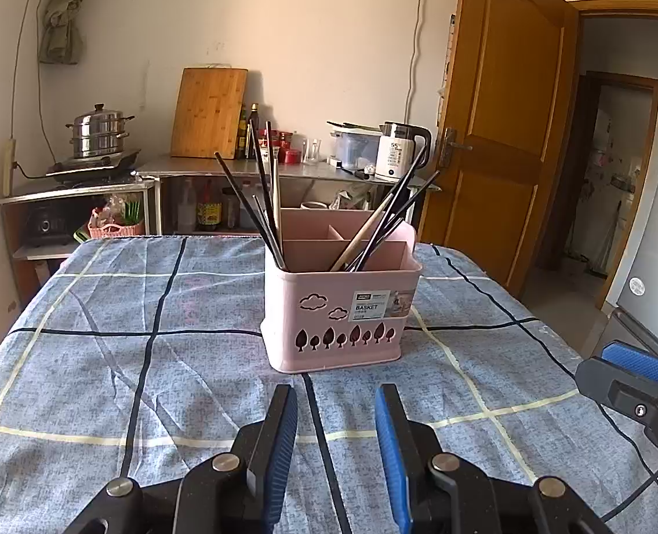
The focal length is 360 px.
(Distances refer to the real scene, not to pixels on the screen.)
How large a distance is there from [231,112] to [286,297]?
144.6 centimetres

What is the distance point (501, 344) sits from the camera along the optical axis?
1.403ft

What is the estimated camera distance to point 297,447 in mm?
261

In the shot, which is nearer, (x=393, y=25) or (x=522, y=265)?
(x=393, y=25)

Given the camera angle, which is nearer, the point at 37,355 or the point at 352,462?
the point at 352,462

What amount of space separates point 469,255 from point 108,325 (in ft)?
5.611

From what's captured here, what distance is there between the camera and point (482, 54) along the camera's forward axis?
1.300 metres

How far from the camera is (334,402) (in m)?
0.312

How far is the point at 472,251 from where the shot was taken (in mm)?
1742

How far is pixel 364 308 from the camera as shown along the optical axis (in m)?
0.346

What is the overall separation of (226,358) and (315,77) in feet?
5.197

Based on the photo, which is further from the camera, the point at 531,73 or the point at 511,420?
the point at 531,73

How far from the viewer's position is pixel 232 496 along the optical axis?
2.63 inches

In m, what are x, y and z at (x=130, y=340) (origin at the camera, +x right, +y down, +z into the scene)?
(-0.223, 0.077, 0.350)

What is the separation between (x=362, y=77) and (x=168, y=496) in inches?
72.90

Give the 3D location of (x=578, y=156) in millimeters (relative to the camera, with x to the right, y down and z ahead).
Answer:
(2264, -1087, 2576)

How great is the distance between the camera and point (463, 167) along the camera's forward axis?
152.6 cm
